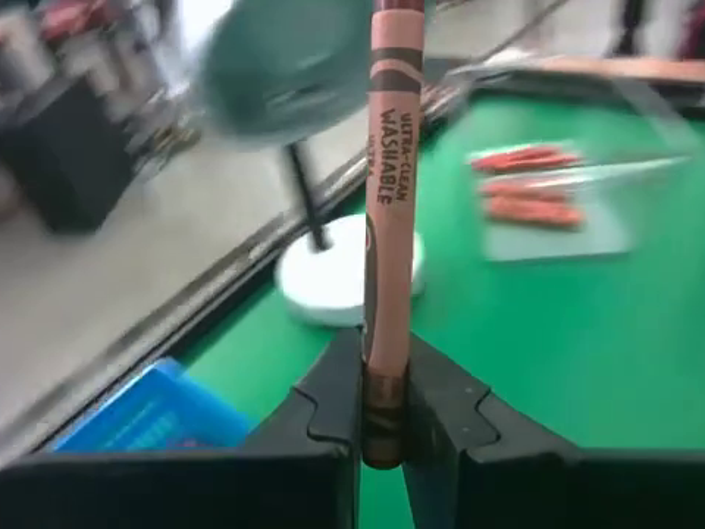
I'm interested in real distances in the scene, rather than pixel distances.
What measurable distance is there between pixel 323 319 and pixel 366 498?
14.6cm

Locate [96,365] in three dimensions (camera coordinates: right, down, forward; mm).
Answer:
(-855, 335, 1541)

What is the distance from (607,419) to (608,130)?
390 millimetres

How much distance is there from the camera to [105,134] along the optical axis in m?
2.314

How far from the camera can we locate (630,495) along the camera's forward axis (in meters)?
0.036

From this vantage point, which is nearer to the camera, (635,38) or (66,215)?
(66,215)

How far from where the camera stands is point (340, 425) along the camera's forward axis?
63 mm

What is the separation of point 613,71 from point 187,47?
2.152 feet

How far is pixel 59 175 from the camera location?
1.958 meters

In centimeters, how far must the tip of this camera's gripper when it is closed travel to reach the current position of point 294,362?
28.5

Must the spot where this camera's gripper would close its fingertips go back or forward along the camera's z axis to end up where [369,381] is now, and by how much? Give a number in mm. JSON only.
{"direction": "back", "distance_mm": 24}

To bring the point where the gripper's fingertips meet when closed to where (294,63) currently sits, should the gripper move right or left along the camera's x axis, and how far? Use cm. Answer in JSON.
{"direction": "left", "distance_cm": 3.7}

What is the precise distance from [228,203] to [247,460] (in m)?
2.256

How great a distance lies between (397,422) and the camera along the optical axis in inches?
3.37

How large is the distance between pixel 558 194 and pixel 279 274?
0.947ft

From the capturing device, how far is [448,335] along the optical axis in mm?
381

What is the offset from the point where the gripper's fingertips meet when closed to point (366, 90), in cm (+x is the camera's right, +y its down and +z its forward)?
(0.2, -12.7, 18.3)

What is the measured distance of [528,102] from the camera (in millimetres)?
656

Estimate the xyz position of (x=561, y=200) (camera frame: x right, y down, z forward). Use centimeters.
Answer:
(20.5, -6.3, 47.5)

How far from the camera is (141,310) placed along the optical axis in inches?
67.46

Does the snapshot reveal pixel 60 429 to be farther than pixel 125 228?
No

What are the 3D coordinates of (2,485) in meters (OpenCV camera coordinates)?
(-0.026, 0.016, 0.034)

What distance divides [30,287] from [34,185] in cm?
43.7

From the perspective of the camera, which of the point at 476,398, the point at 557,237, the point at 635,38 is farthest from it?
the point at 635,38

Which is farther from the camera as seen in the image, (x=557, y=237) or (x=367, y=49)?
(x=557, y=237)

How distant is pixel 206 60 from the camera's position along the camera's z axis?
21.4 centimetres

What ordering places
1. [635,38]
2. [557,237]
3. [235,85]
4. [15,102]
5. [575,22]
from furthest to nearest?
[575,22] → [635,38] → [15,102] → [557,237] → [235,85]
